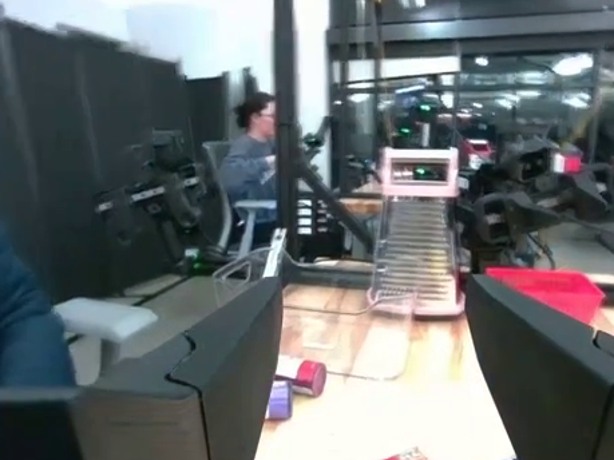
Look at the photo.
1. How far is the surface at 261,8 located from the surface at 94,38?
A: 4.5 feet B: 8.7 feet
A
2. In terms of distance from the camera, does the surface at 285,84 exceed the surface at 419,436?
A: Yes B: No
A
3. How much distance separates the camera from the surface at 94,38?
A: 6.6 feet B: 9.3 feet
B
4. Compute the norm of the vector from the surface at 393,34 to the surface at 419,436.
A: 55.0 feet B: 27.0 feet C: 13.2 feet D: 6.5 feet
C
